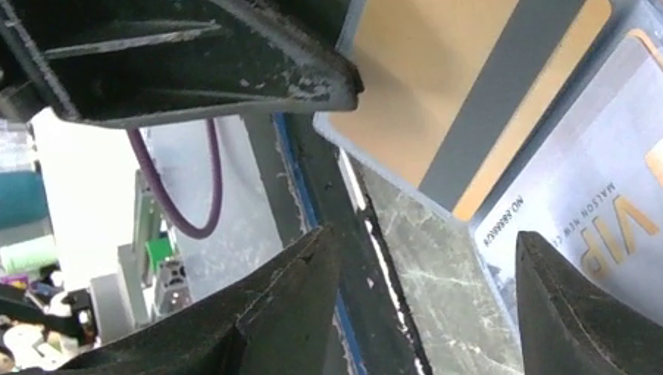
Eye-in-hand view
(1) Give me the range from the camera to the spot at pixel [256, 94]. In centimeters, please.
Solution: 17.3 cm.
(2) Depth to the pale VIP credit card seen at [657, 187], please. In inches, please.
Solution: 4.9 in.
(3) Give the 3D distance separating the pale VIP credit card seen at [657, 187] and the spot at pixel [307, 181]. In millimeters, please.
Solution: 237 mm.
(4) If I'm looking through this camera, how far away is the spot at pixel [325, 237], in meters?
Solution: 0.138 m.
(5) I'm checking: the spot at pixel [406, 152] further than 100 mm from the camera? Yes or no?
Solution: Yes.
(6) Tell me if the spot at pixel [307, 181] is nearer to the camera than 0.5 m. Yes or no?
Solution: Yes.
